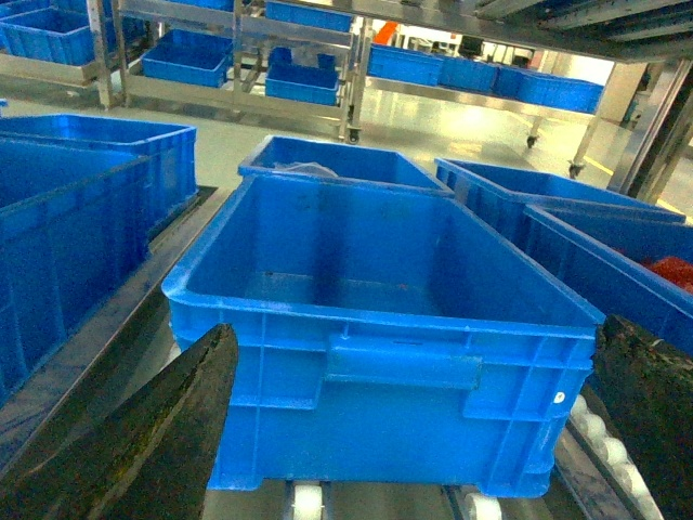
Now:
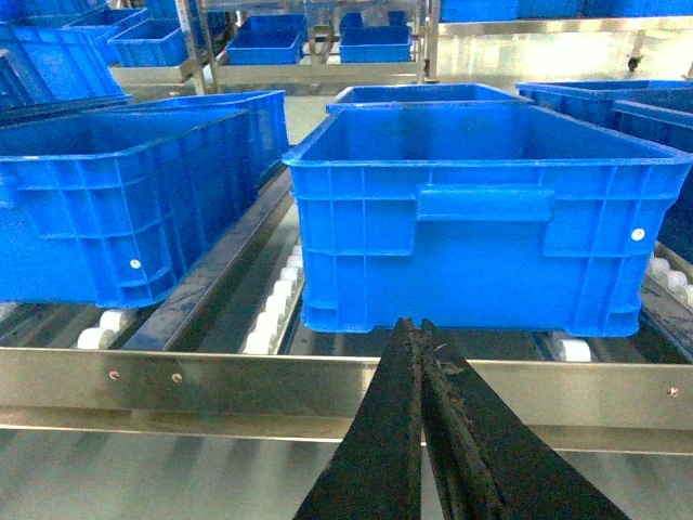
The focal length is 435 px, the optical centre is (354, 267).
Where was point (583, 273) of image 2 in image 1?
[502, 435]
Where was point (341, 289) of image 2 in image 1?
[225, 440]
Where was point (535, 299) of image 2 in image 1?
[449, 457]
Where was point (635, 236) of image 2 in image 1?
[555, 400]
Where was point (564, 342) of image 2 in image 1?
[474, 498]
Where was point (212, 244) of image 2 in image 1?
[72, 329]
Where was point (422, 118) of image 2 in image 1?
[342, 195]
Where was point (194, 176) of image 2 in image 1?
[56, 246]
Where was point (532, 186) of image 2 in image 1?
[458, 350]
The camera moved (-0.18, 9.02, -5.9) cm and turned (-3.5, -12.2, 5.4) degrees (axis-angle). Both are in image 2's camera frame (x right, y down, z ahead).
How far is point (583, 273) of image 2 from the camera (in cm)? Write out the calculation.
In image 1: (502, 435)
Lens distortion: small
Without the rotation = (502, 435) rotated by (3.5, 12.2, -5.4) degrees = (626, 401)
Parallax in y = 401 - 273 = 128 px
Pixels from centre = 401 - 267 = 134 px
Depth = (focal length × move down - pixels from centre × move ahead) / parallax = (435 × 9.02 - 134 × (-5.9)) / 128 = (3923.7 - (-790.6)) / 128 = 4714.3 / 128 = 36.8 cm
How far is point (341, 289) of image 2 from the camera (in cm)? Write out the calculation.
In image 1: (225, 440)
Lens distortion: small
Without the rotation = (225, 440) rotated by (3.5, 12.2, -5.4) degrees = (337, 411)
Parallax in y = 411 - 289 = 122 px
Pixels from centre = 411 - 267 = 144 px
Depth = (focal length × move down - pixels from centre × move ahead) / parallax = (435 × 9.02 - 144 × (-5.9)) / 122 = (3923.7 - (-849.6)) / 122 = 4773.3 / 122 = 39.1 cm
